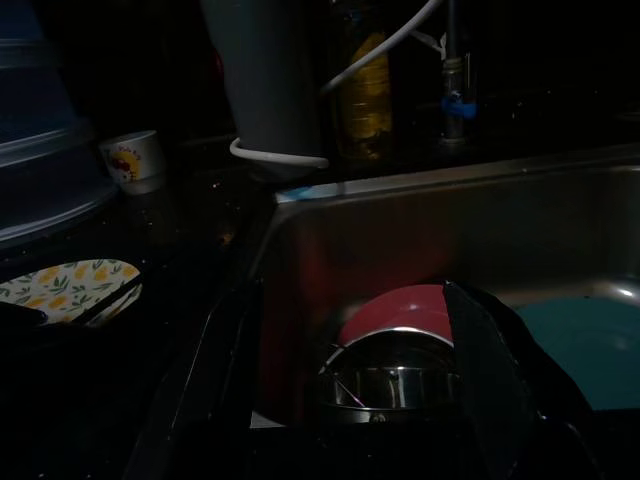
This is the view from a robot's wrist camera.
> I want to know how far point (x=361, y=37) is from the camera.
~0.485 metres.
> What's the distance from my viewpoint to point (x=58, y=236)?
~0.468 metres.
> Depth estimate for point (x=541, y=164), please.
~0.471 metres.
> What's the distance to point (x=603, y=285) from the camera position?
~0.483 metres.
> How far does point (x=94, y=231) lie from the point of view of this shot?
~0.462 metres.
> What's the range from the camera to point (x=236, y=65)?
~0.447 metres.
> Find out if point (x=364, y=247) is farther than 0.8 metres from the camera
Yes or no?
No.
